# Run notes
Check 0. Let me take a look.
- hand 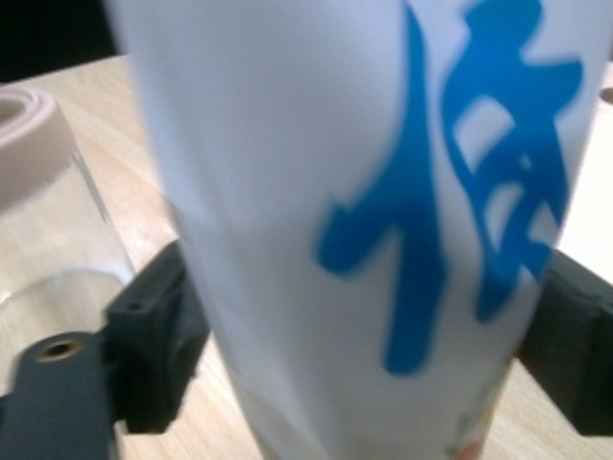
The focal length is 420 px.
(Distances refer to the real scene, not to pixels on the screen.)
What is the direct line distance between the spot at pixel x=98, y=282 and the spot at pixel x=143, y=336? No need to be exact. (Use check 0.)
16 cm
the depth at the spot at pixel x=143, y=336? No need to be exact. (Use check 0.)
7 cm
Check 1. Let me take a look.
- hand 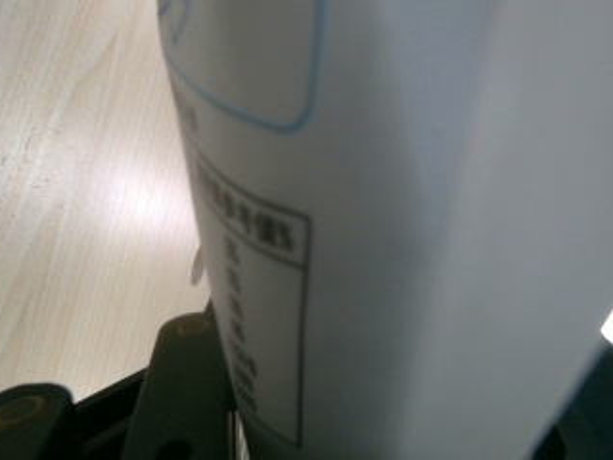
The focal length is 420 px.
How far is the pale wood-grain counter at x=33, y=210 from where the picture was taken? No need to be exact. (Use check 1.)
19 cm
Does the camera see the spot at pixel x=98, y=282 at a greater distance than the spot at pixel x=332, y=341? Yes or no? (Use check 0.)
yes
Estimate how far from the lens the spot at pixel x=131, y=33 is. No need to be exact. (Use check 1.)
24 cm
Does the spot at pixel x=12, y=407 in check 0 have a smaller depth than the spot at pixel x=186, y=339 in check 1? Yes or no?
yes
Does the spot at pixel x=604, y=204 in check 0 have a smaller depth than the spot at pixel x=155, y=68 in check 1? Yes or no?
yes
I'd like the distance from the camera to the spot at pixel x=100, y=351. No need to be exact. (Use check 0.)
6 cm
